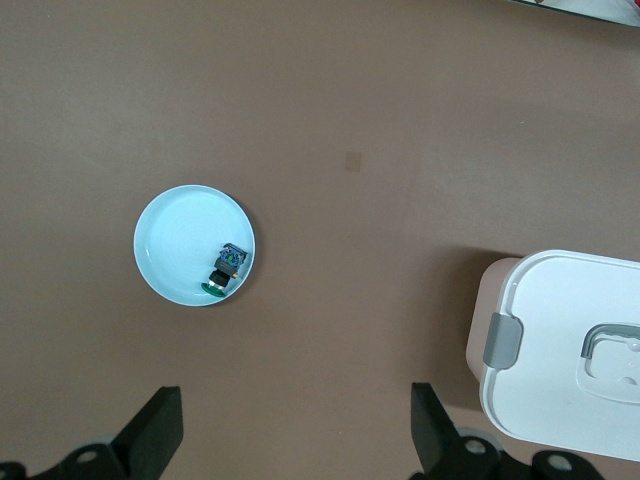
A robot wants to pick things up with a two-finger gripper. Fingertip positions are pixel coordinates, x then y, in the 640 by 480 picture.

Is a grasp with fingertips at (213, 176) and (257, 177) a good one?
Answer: No

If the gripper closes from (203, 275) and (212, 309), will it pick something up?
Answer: Yes

